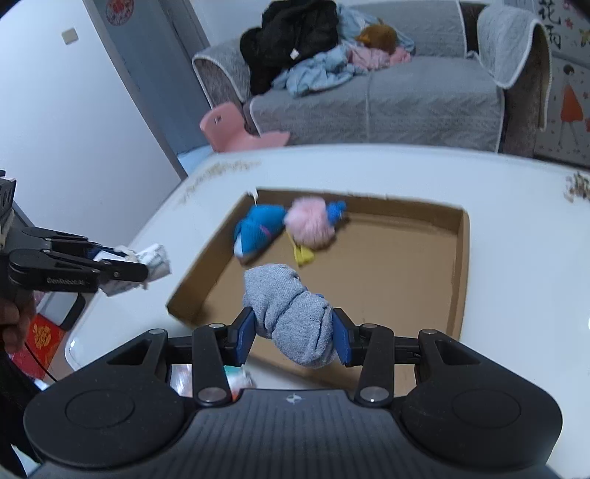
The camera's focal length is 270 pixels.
<question>How far away does pixel x=449, y=302 sit from the point where this was shot? Report lengths in cm. Leave out the unit.</question>
<answer>24.1</answer>
<question>need distance pixel x=449, y=302 to pixel x=383, y=386
Report lengths in cm. Leave out the unit.</question>
<answer>22.8</answer>
<question>Q: distance between pixel x=296, y=258 and pixel x=272, y=257? Report lengths in cm. Leave out the unit.</question>
<answer>3.4</answer>
<question>What's the depth to pixel x=247, y=321? Report lengths in cm. Leave out the unit.</question>
<answer>11.9</answer>
<question>What's the distance from my viewpoint to pixel x=436, y=193? Report lengths in cm. Leave out the unit.</question>
<answer>34.5</answer>
<question>i need the depth for pixel x=384, y=272
Report lengths in cm. Leave out the unit.</question>
<answer>28.5</answer>
<question>At what distance from the camera does pixel x=296, y=258 appear? Report lengths in cm. Leave out the unit.</question>
<answer>32.1</answer>
<question>camera to pixel x=272, y=257 distance pls
Report lengths in cm. Leave out the unit.</question>
<answer>33.8</answer>
